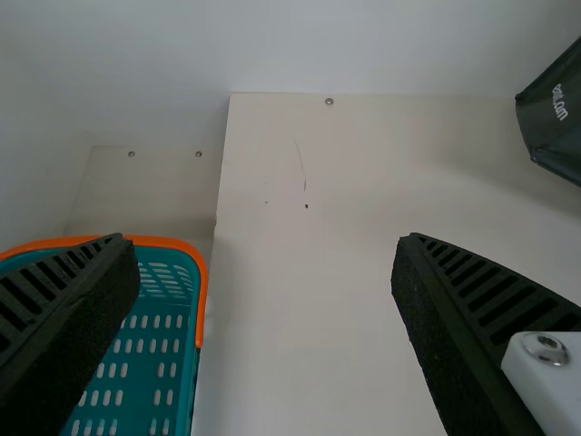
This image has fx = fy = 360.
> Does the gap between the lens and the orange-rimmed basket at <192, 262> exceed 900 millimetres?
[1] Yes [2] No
[2]
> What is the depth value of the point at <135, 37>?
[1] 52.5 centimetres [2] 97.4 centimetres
[1]
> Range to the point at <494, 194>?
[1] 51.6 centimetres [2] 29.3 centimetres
[1]
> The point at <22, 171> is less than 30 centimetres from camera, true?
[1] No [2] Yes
[1]
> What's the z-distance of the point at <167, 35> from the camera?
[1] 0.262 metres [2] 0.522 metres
[2]
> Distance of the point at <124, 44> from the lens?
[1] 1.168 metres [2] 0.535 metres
[2]
